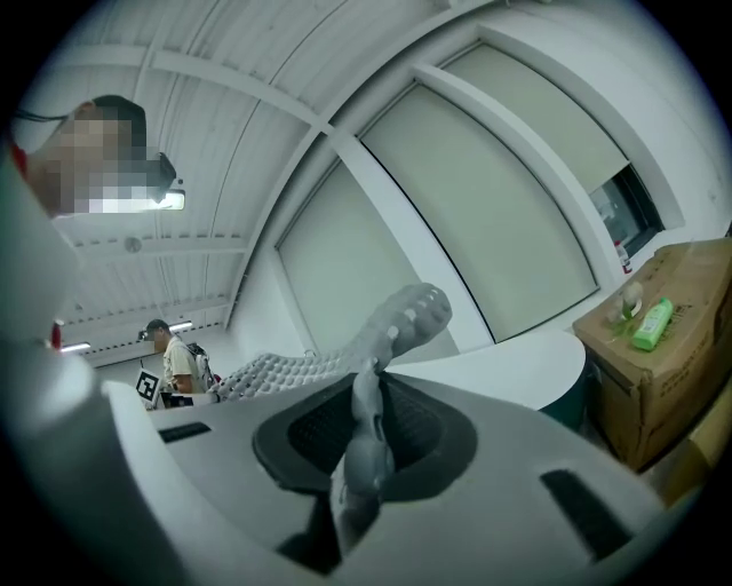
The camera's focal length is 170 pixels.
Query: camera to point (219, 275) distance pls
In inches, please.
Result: 101.6 inches
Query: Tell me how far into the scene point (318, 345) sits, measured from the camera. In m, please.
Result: 2.016 meters
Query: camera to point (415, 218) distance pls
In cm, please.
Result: 105.7 centimeters
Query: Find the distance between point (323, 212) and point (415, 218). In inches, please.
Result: 41.6 inches
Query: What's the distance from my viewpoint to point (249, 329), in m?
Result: 3.068 meters
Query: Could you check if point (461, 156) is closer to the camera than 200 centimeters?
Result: yes
